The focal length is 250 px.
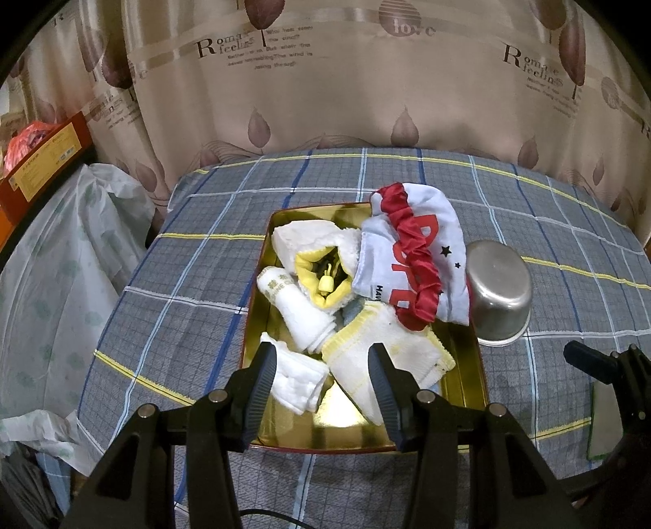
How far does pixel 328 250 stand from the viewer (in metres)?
0.19

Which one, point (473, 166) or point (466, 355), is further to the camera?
point (473, 166)

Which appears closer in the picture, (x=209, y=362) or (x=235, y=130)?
(x=209, y=362)

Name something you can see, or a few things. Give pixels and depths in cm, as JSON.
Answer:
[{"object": "beige leaf-printed curtain", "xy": [325, 81], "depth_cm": 32.6}]

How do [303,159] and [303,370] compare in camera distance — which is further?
[303,159]

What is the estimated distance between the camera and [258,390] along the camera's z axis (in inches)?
3.32

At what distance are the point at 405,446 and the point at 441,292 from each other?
0.385ft

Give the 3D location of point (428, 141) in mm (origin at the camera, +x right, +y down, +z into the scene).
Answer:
(200, -256, 381)

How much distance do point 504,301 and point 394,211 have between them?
0.13m

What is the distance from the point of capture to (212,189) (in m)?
0.42

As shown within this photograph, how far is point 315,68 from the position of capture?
30.5cm

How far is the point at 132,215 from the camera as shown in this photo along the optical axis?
62.7cm

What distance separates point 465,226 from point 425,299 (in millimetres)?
221

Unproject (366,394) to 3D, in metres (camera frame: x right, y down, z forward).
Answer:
(0.030, 0.076, 0.151)

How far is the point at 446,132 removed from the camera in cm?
35.7

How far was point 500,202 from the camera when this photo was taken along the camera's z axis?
1.050 ft

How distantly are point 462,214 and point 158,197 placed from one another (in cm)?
60.9

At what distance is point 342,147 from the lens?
0.43 meters
